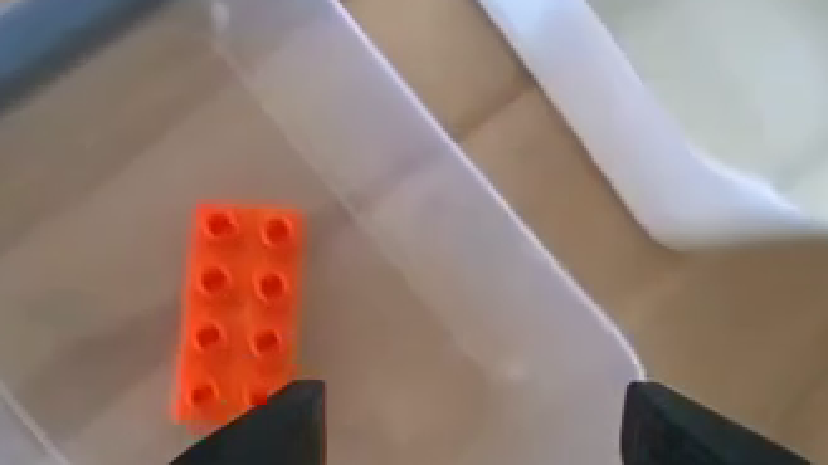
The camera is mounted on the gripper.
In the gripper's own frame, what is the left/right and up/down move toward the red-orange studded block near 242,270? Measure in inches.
2.3 inches to the left; 0.8 inches down

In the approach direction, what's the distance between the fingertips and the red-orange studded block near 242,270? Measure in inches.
4.8 inches

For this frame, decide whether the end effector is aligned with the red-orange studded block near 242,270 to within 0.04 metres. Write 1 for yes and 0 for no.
0

